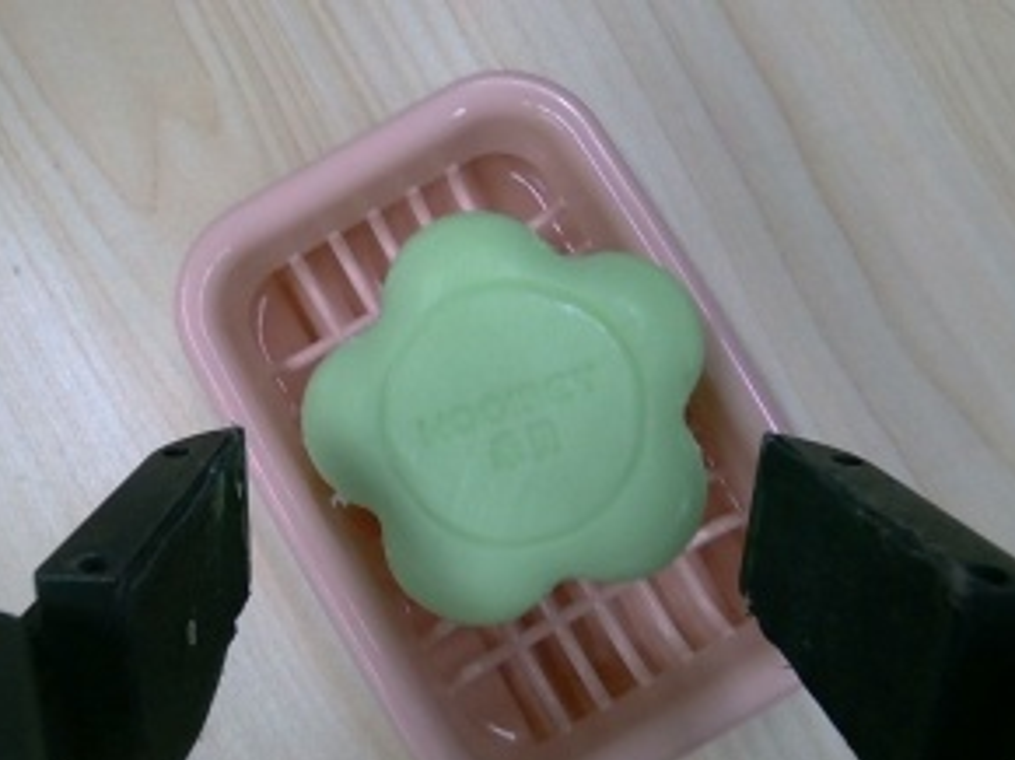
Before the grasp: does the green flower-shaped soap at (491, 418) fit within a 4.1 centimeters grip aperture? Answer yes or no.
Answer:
No.
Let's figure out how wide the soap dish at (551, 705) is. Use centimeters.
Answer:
Something like 8.4 centimeters.
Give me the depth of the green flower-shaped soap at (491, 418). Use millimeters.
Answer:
That's 111 millimeters.
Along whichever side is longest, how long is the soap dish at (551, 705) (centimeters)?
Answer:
Maybe 12.0 centimeters.
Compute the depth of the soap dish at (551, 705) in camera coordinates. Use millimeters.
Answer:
141 millimeters from the camera.
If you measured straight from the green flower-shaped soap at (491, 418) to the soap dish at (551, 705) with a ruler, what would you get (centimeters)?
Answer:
Straight line: 6.2 centimeters.
